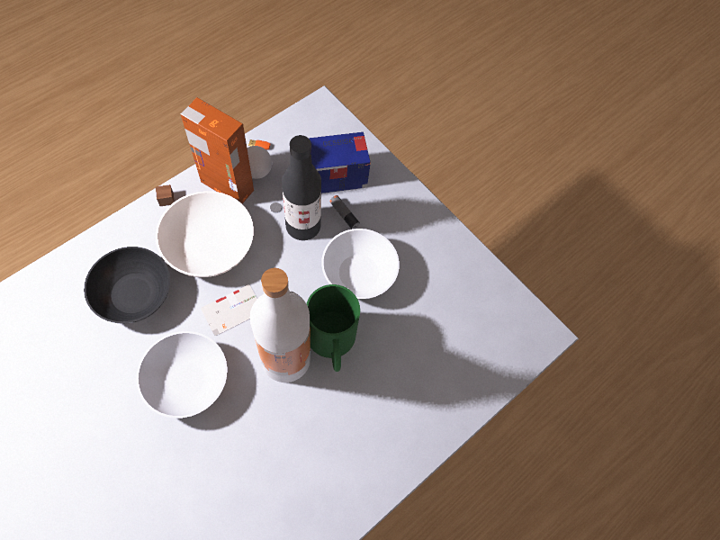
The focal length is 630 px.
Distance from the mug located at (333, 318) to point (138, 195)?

about 52.9 inches

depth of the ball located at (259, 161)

about 41.9 inches

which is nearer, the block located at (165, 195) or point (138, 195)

the block located at (165, 195)

